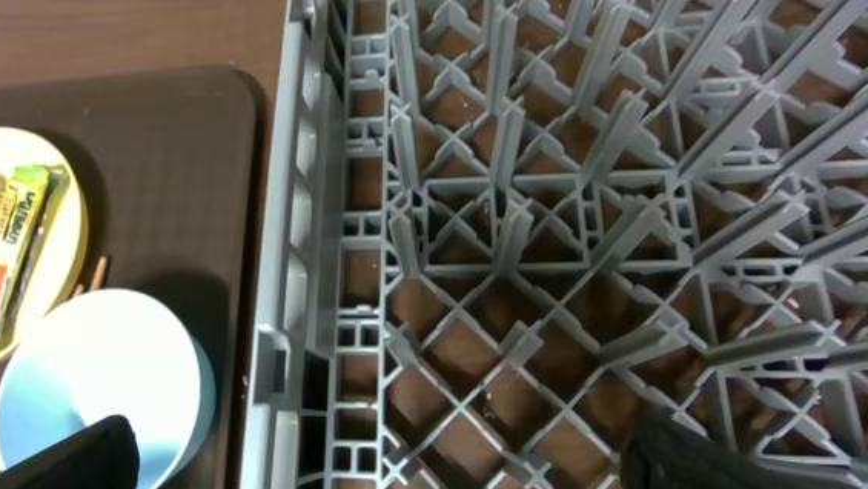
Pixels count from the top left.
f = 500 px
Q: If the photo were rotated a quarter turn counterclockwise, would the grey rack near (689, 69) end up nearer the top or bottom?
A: top
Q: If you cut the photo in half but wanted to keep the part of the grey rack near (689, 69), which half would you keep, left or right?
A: right
